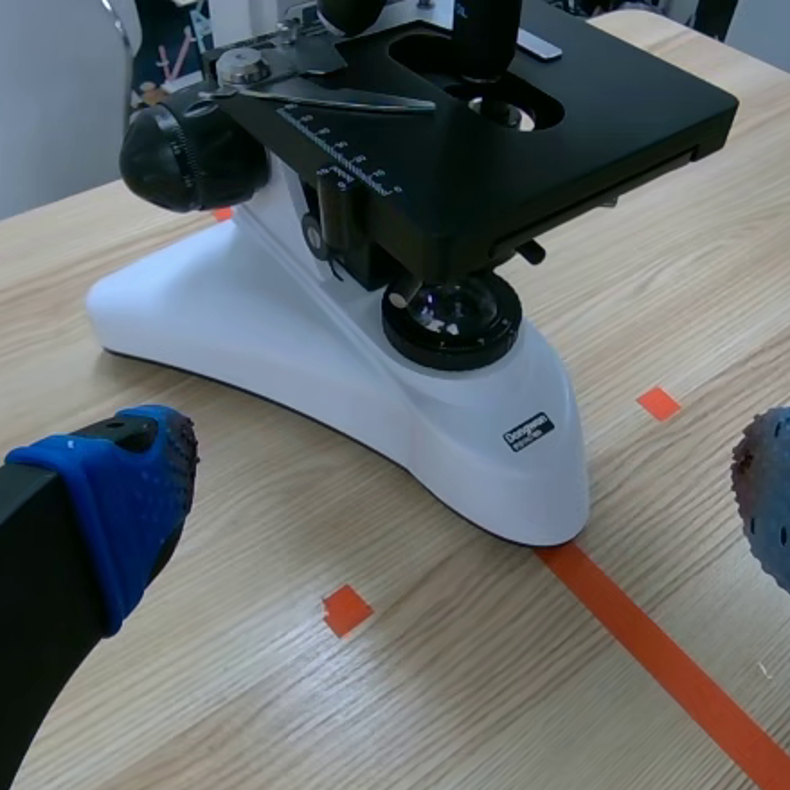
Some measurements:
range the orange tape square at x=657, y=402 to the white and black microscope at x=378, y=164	25.1cm
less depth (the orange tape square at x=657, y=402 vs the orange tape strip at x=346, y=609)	the orange tape strip
